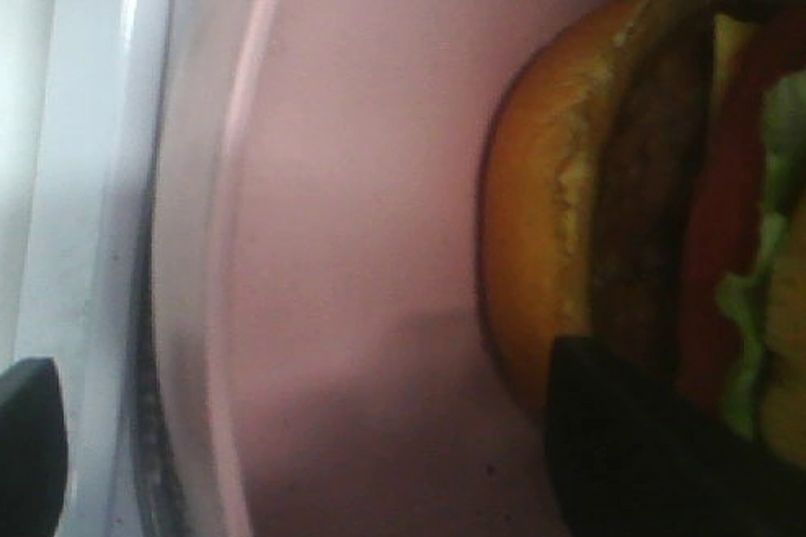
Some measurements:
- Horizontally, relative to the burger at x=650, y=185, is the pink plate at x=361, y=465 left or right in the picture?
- left
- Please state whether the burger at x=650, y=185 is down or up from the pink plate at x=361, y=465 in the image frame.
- up
